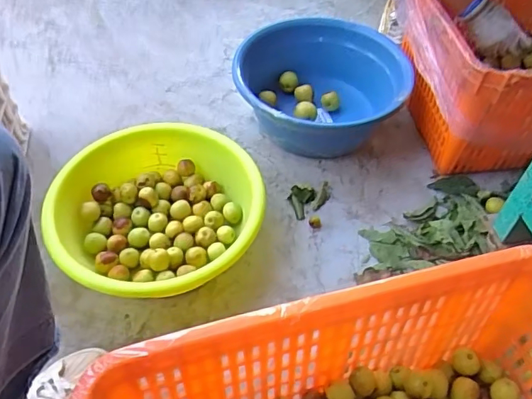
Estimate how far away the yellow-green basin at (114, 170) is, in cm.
81.6
